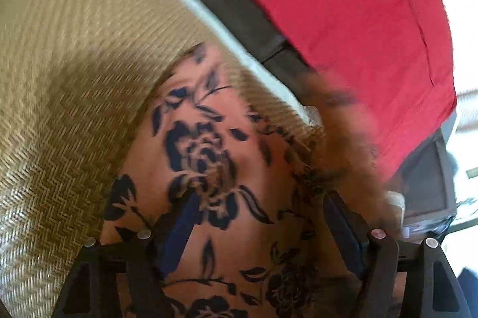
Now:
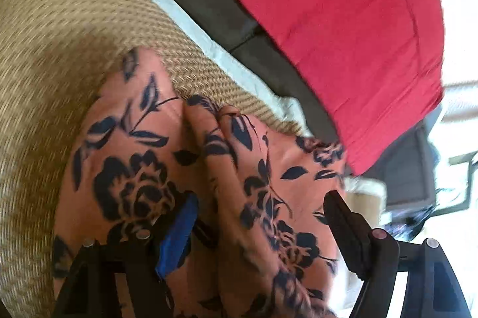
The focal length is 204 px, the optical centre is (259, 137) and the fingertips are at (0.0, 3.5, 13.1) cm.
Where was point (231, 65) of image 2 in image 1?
[264, 74]
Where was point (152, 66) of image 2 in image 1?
[216, 58]
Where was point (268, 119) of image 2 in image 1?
[296, 122]
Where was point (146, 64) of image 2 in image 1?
[211, 55]
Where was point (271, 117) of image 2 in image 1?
[299, 121]
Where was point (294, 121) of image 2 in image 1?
[318, 126]
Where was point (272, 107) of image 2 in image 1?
[299, 112]
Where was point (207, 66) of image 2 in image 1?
[244, 73]
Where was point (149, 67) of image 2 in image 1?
[214, 58]
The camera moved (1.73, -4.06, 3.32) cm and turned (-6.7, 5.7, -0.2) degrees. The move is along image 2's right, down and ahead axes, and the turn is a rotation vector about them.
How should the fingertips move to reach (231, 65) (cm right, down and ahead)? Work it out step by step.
Match in image 1: (264, 74)
Lens distortion: too large to triangulate
Depth ≈ 29.6 cm
Right of the camera ≈ -4.2 cm
Down from the camera ≈ -11.1 cm
From the fingertips = (right, down, depth) - fingertips = (-4.2, -11.1, 29.6) - (0.0, 3.5, 13.1) = (-4.2, -14.6, 16.5) cm
Would closing now pinch that exact spot? no
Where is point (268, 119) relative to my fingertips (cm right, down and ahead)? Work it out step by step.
Match in image 1: (296, 122)
Lens distortion: small
Without the rotation = (296, 122) rotated by (6.7, -5.7, 0.2) degrees = (276, 98)
Parallax in y = 98 - 119 = -21 px
Pixels from centre = 98 - 137 = -39 px
Depth = (focal length * move down - pixels from centre * move ahead) / parallax = (204 * (-4.06) - (-39) * 3.32) / (-21) = (-828.24 - (-129.48)) / (-21) = -698.76 / (-21) = 33.3 cm
Right of the camera = (x - centre x) * depth / focal length = (268 - 259) * 33.3 / 204 = 1.5 cm
Down from the camera = (y - centre y) * depth / focal length = (119 - 137) * 33.3 / 204 = -2.9 cm
From the fingertips = (right, down, depth) - fingertips = (1.5, -2.9, 33.3) - (0.0, 3.5, 13.1) = (1.5, -6.4, 20.2) cm
Would closing now pinch that exact spot? no
